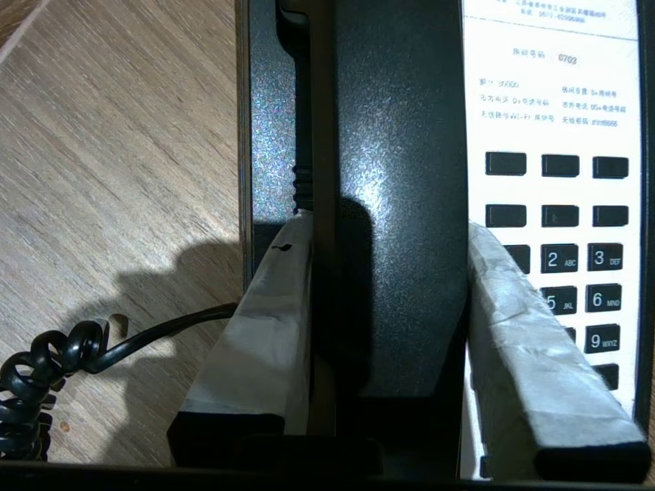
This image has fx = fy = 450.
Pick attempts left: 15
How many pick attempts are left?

There are 15 pick attempts left.

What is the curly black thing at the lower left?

It is a coiled telephone cord.

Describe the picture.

Two gripper fingers wrapped in whitish material reach over a black desk phone with a white keypad panel on a wood-grain surface.

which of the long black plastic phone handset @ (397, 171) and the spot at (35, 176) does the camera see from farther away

spot at (35, 176)

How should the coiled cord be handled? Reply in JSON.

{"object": "coiled cord", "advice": "Move it gently and avoid pulling, stretching or snagging it."}

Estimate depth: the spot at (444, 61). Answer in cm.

9.2

